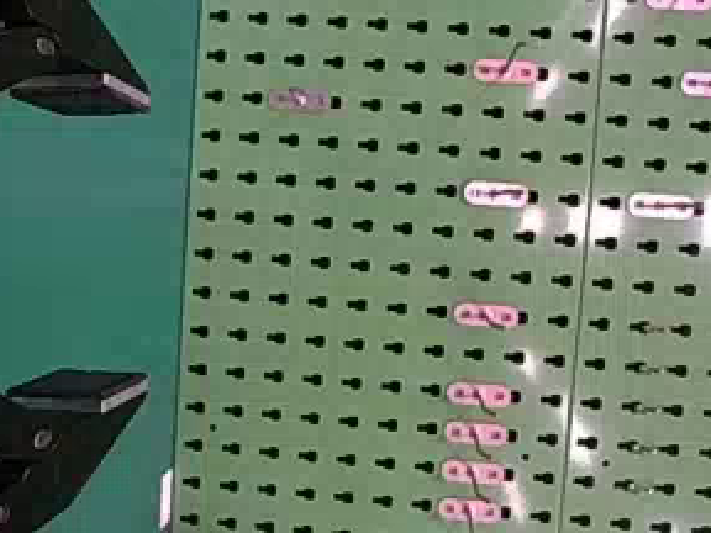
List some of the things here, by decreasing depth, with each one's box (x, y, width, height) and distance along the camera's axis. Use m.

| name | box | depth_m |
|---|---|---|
| pink pegboard hook | [442, 459, 69, 27] | 0.661 |
| pink pegboard hook | [454, 301, 67, 30] | 0.658 |
| pink pegboard hook | [444, 422, 67, 25] | 0.658 |
| pink pegboard hook | [447, 382, 67, 28] | 0.656 |
| pink pegboard hook | [269, 86, 64, 28] | 0.653 |
| pink pegboard hook | [464, 180, 67, 30] | 0.643 |
| pink pegboard hook | [474, 59, 67, 25] | 0.635 |
| pink pegboard hook | [627, 192, 77, 28] | 0.635 |

